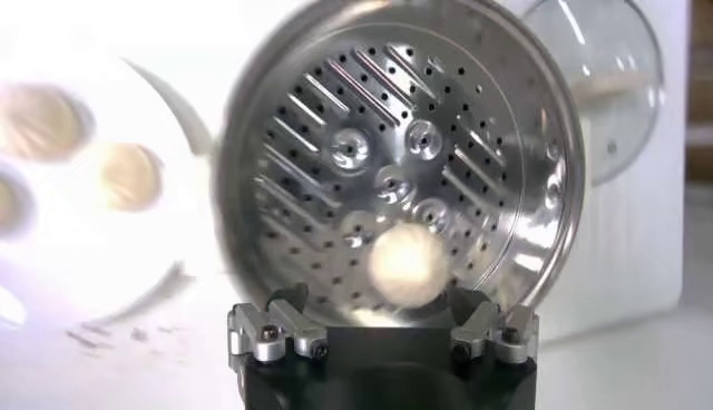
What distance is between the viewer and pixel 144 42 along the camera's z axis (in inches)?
16.35

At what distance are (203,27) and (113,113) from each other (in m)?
0.141

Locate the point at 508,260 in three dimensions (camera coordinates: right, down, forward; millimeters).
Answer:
(146, 50, 363)

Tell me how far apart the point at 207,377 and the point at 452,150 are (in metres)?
0.415

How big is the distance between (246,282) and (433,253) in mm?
162

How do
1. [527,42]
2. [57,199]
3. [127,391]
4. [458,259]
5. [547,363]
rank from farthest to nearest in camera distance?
[547,363], [127,391], [57,199], [458,259], [527,42]

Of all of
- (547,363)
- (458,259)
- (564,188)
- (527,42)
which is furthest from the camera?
(547,363)

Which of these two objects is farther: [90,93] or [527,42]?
[90,93]

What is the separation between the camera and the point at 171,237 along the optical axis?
43.2 cm

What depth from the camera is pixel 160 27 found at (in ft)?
1.370

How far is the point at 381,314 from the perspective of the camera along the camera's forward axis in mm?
350

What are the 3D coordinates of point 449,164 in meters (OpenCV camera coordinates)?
(0.086, -0.043, 0.356)

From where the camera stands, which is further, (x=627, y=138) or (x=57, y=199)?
(x=627, y=138)

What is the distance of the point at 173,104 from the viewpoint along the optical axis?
0.429 metres

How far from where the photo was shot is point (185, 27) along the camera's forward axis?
42.3cm

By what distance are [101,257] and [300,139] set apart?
292mm

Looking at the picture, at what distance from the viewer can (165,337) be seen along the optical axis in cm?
45.8

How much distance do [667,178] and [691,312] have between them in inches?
9.57

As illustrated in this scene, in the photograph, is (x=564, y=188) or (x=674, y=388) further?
(x=674, y=388)

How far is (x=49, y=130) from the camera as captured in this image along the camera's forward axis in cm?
38.7

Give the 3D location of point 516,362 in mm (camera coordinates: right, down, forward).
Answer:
(62, 61, 146)

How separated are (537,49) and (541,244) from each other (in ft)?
0.542

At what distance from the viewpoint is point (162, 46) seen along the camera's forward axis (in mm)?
420
